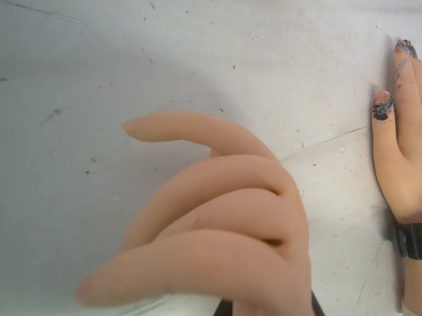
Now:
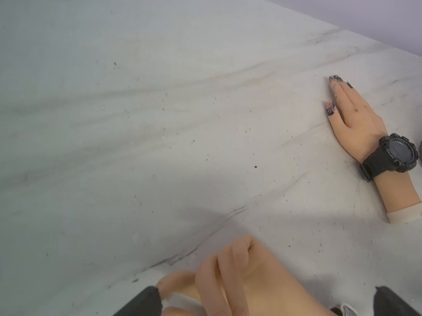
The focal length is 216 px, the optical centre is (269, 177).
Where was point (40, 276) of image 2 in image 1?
out of view
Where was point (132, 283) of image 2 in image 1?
out of view
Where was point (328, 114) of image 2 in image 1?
[375, 115]
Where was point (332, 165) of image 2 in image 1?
[353, 212]
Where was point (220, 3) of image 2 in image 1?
out of view
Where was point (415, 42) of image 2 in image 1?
out of view
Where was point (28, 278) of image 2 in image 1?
out of view
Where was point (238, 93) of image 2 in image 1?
[215, 11]
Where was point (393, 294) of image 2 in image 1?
on the gripper
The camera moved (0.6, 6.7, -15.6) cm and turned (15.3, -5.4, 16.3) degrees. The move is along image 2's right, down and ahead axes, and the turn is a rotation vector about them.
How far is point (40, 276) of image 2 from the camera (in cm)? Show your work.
Same point in image 1: out of view, so can't triangulate
Estimated depth ≈ 17.4 cm
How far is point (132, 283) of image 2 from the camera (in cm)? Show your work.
Same point in image 1: out of view, so can't triangulate
Estimated depth ≈ 19.2 cm
